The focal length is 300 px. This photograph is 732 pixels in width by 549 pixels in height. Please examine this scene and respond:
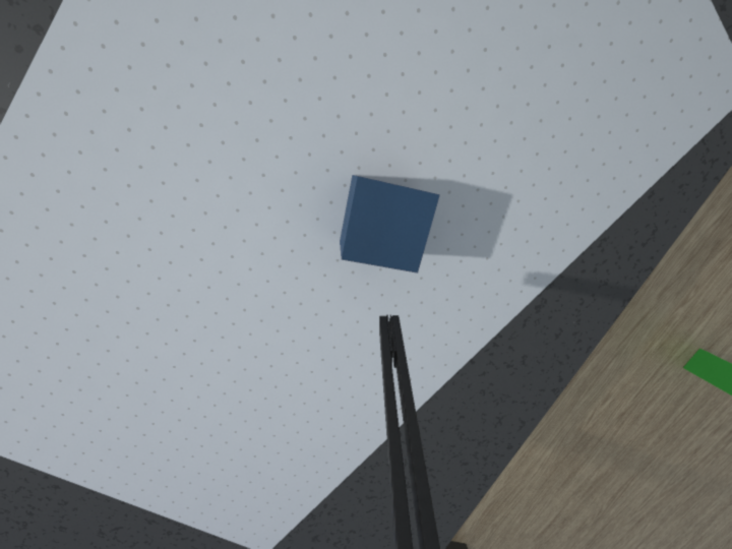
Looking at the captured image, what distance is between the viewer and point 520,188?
21.8 centimetres

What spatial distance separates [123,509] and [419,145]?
415 millimetres

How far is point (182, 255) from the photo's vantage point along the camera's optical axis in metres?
0.208

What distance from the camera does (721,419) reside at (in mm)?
1601

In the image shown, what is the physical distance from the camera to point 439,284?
0.776ft

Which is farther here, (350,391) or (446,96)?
(350,391)

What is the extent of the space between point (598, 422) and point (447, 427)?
174.7cm

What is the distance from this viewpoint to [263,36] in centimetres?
17.2

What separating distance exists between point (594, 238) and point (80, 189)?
0.366 m

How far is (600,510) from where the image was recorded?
1.761 m

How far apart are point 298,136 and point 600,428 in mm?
2024

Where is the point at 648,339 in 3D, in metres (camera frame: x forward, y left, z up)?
(1.361, -1.290, -0.295)

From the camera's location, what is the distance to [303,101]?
0.185m

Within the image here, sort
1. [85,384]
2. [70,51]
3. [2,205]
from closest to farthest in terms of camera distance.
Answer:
[70,51], [2,205], [85,384]

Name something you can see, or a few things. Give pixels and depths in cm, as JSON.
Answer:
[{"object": "cube", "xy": [386, 224], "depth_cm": 16.8}]

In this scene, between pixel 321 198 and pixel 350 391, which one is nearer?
pixel 321 198

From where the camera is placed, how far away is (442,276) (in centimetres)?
23.4

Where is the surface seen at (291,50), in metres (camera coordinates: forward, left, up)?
(0.176, 0.044, 0.132)
